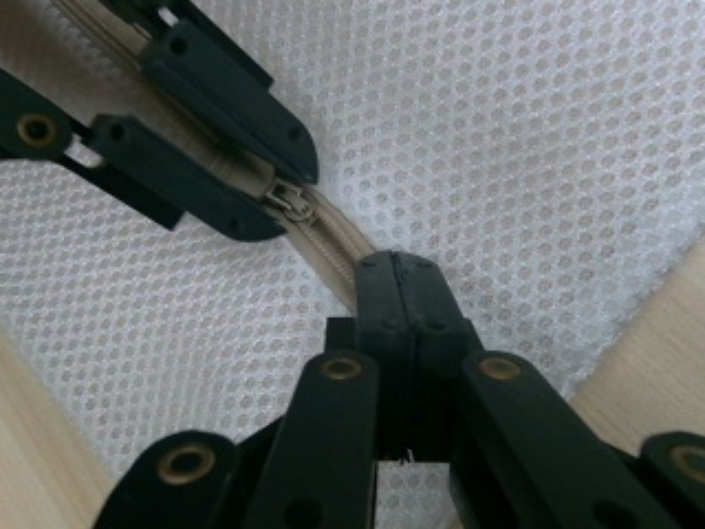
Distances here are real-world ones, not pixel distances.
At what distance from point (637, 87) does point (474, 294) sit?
6.0cm

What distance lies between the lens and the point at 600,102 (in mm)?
109

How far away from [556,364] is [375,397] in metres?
0.060

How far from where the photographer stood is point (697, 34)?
0.349 ft

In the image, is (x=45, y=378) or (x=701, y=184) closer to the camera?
(x=701, y=184)

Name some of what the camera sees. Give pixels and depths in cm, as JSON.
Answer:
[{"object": "beige zipper", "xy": [333, 258], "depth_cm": 11.7}, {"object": "slider", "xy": [287, 203], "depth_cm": 11.6}]

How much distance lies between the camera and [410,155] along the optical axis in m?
0.116

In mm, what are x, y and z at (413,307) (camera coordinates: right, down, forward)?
(10, 7, 79)

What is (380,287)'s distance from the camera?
0.084m

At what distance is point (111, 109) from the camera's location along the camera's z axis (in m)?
0.133

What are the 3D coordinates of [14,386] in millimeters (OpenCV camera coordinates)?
(-95, 34, 133)

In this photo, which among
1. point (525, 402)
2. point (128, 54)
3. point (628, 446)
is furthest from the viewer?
point (128, 54)

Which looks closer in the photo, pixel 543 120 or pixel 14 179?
pixel 543 120

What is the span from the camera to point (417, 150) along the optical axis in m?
0.116

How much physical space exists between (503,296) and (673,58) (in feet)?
0.215

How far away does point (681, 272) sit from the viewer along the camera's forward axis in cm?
10.3

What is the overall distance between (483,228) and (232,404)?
0.247ft

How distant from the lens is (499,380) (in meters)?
0.065
